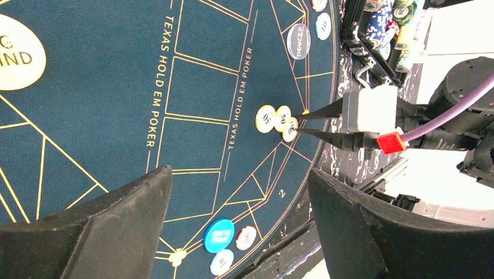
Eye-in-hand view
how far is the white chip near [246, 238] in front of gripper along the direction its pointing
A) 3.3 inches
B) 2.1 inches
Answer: B) 2.1 inches
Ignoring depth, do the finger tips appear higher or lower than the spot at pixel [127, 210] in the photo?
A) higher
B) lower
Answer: A) higher
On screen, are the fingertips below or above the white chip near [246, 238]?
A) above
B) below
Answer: A) above
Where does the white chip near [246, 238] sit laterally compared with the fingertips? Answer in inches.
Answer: 0.3 inches to the right
